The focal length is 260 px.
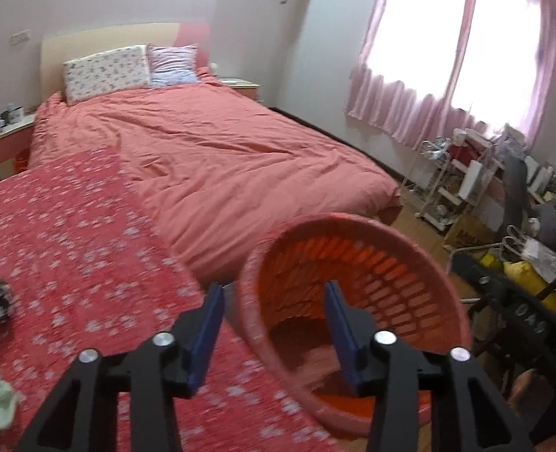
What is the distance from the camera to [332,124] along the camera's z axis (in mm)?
2569

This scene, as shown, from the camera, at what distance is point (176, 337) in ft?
0.251

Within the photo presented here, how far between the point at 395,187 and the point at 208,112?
3.386 ft

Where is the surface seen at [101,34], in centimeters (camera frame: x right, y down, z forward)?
(-128.9, -140.6, 120.1)

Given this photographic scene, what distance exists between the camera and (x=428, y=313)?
30.0 cm

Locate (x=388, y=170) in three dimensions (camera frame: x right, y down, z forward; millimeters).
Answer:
(1041, -519, 2288)

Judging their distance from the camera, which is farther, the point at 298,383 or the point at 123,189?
the point at 123,189

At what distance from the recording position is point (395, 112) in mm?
1965

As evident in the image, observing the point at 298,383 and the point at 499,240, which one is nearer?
the point at 298,383

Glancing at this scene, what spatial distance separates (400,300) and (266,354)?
0.251 m

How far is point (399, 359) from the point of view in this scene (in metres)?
0.065

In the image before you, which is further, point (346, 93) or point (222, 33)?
point (346, 93)

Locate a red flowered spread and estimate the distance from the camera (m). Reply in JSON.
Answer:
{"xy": [63, 255], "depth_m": 0.192}

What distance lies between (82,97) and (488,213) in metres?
2.827

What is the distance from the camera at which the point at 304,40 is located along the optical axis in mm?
2366

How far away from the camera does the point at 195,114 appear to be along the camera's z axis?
1272mm

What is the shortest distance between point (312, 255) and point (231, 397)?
241mm

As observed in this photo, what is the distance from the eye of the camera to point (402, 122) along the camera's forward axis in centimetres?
195.0
